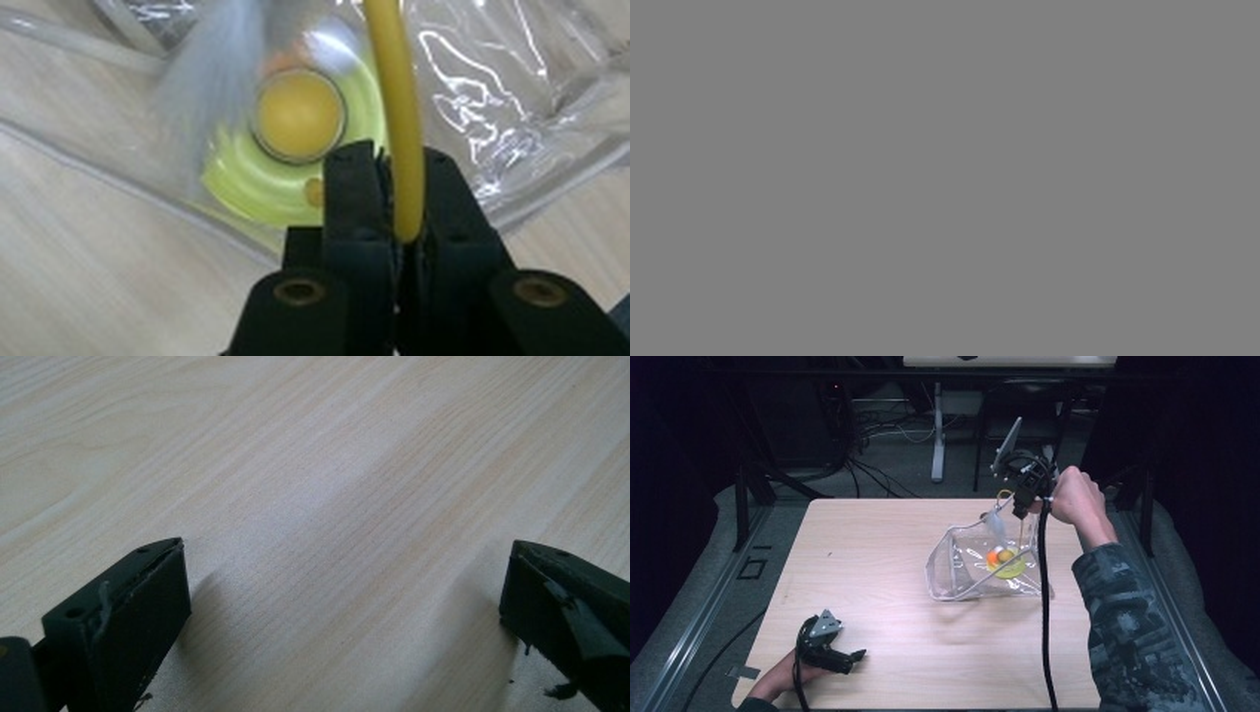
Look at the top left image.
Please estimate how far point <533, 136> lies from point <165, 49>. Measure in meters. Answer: 0.220 meters
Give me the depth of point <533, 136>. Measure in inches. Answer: 14.7 inches
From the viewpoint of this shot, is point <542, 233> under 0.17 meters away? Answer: no
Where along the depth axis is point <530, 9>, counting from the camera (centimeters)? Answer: 36.3 centimeters
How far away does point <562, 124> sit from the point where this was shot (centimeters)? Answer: 37.4 centimeters
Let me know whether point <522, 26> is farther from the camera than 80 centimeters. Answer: no
